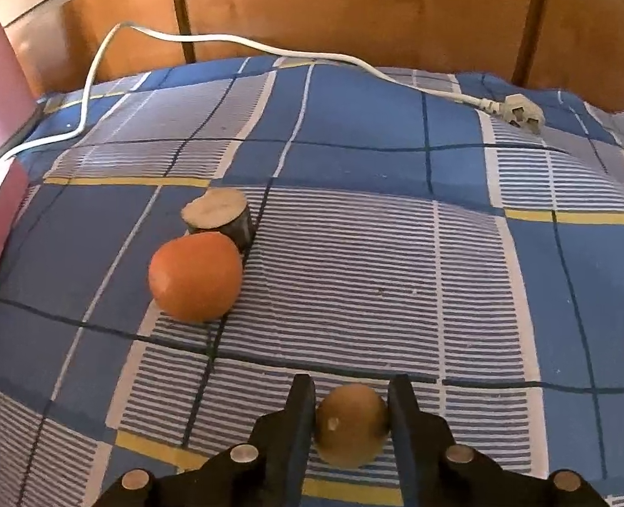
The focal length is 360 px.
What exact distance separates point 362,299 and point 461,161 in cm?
11.9

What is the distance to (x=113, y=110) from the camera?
316 mm

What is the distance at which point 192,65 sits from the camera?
0.355 m

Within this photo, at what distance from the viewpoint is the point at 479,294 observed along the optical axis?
0.512 feet

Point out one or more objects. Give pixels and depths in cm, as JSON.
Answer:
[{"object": "small tan fruit", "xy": [350, 424], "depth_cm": 10.2}]

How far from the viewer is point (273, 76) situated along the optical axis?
299 mm

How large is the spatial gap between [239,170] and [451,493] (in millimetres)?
209

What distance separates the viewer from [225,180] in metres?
0.221

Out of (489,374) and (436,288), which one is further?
(436,288)

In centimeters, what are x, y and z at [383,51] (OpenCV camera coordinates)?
(7.2, -22.3, 34.7)

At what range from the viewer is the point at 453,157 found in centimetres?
21.4

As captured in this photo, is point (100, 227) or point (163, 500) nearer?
point (163, 500)

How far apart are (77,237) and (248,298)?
13.2cm

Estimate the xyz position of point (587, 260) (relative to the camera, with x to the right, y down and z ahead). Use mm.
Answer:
(157, 0, 164)

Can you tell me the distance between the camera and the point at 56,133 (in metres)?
0.308

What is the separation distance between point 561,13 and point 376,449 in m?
0.431

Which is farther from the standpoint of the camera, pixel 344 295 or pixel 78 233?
pixel 78 233

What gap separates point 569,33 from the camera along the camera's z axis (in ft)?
0.871
